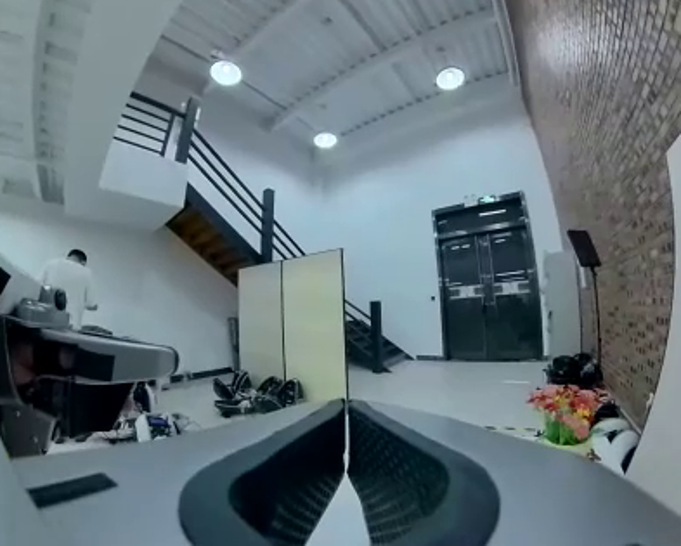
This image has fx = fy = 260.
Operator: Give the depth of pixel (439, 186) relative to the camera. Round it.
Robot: 5.4 meters
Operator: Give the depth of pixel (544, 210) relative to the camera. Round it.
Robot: 4.1 meters
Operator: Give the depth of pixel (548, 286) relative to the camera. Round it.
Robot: 3.3 meters
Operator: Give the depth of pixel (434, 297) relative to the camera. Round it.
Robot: 5.3 meters
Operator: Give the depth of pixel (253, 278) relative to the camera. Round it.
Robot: 3.5 meters
